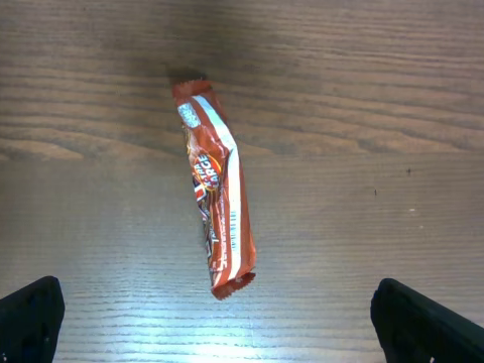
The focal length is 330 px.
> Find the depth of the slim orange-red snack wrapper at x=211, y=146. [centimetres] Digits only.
25.6
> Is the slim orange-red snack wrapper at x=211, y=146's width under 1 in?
No.
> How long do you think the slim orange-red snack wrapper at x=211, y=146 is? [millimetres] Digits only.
168
